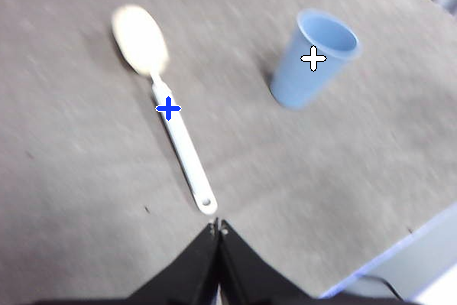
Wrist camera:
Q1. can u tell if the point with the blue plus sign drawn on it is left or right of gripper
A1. left

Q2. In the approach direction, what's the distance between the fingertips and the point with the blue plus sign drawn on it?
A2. 10.8 inches

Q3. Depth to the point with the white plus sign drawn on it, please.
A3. 17.0 inches

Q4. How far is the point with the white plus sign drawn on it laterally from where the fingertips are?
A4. 4.7 inches right

